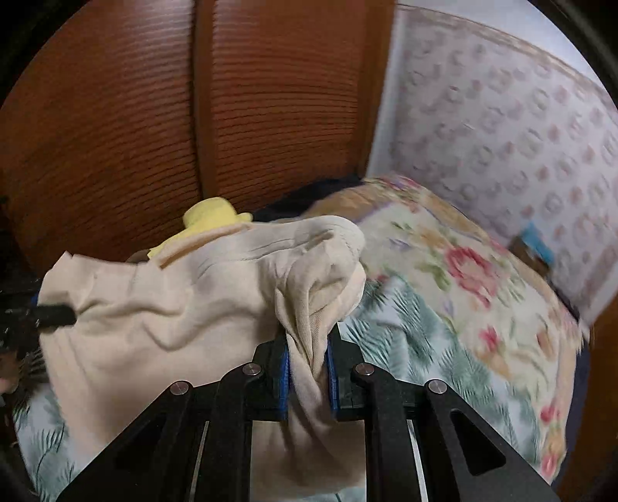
Find the depth of the point at (479, 302). [millimeters] 579 mm
Estimate the camera's range to the point at (363, 209). [millimeters] 767 mm
So how far away from us is the point at (423, 121) in this picture (millimeters)? 1431 mm
Out of the point at (499, 153) and the point at (241, 265), which one is the farther away? the point at (499, 153)
What's the distance from my viewpoint to the point at (258, 235) (millimeters)? 183 mm
Can you tell how far the point at (214, 206) is from the camera (millimeters)? 379 mm
